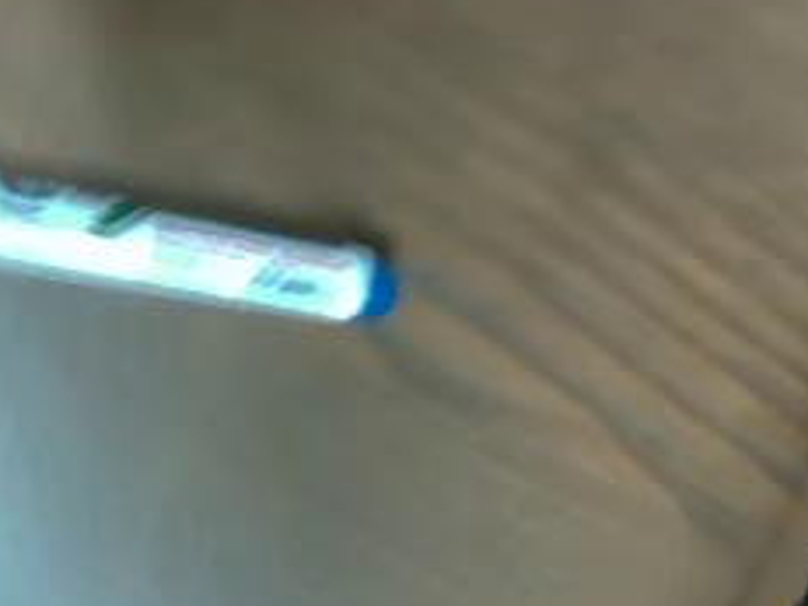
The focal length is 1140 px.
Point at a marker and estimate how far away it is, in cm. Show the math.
Pixel: (54, 229)
Edge pixels: (78, 279), (95, 190)
Span in pixels = √((95 - 78)² + (279 - 190)²) = 91 px
Real span ≈ 2.1 cm
Depth = focal length · real span / span in pixels = 1140 · 2.1 / 91 = 26.3 cm
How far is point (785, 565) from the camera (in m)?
0.292
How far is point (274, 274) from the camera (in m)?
0.260
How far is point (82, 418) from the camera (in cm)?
26.8
